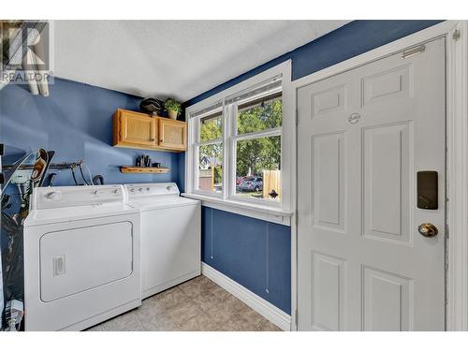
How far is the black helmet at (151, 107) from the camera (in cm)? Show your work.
Opposite edges: (139, 106), (163, 106)
True size ≈ 31.4 cm
Size in the image = 163 - 139 = 24 px
Focal length ≈ 190 px
Depth = focal length * true size / size in the image = 190 * 31.4 / 24 = 248.6 cm
